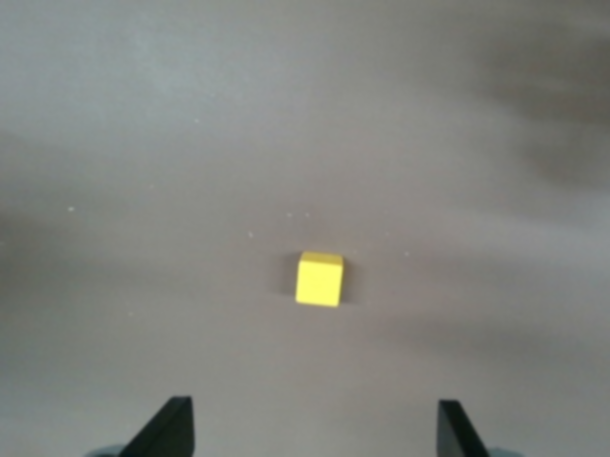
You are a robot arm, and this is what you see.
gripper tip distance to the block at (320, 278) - 31.9 cm.
